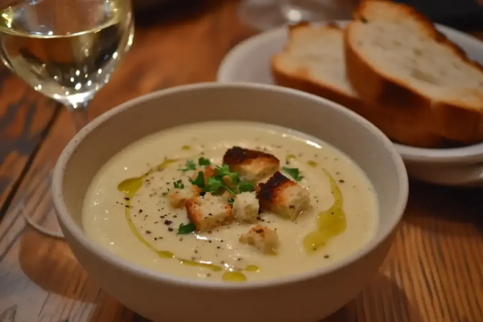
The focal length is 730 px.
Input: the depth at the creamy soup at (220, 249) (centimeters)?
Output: 30.6 cm
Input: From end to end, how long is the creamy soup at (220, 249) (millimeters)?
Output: 132 mm
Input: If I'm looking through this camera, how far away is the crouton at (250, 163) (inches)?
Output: 13.7 in
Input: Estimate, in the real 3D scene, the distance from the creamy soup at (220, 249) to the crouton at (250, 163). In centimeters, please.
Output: 5.6 cm
